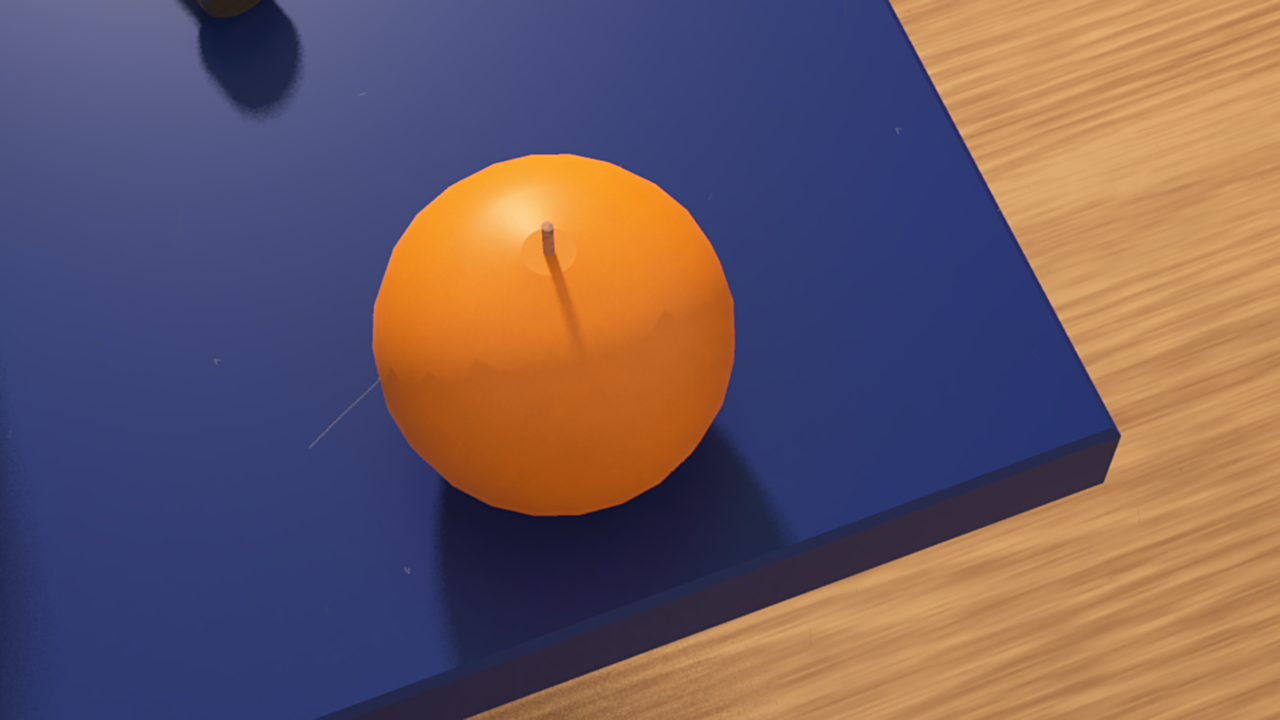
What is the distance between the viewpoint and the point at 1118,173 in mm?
1589

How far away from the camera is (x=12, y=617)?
0.572 m

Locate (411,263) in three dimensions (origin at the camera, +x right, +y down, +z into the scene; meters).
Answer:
(-0.048, -0.020, 0.542)

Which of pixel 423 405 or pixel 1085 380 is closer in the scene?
pixel 423 405

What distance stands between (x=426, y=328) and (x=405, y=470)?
0.064 m

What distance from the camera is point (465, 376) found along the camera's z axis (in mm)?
529

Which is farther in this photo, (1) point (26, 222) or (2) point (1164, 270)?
(2) point (1164, 270)

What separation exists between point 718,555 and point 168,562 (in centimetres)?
12.4

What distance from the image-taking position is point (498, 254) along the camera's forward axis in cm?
53.2

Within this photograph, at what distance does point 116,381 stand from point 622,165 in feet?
0.432

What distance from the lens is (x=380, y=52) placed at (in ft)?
2.106

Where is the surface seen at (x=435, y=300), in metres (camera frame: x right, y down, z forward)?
(-0.042, -0.012, 0.533)

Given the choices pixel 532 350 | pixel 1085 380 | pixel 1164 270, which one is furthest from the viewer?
pixel 1164 270

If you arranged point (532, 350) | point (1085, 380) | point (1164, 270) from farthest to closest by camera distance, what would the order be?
point (1164, 270)
point (1085, 380)
point (532, 350)

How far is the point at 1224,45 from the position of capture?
1633 mm

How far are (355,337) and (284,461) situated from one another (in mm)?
35

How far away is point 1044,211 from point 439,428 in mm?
1083

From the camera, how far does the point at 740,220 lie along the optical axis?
2.031 ft

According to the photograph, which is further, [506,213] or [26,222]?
[26,222]

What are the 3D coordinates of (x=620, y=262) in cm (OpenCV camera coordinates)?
(-0.4, -2.0, 53.2)

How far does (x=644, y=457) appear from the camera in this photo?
0.541 m

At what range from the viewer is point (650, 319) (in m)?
0.531
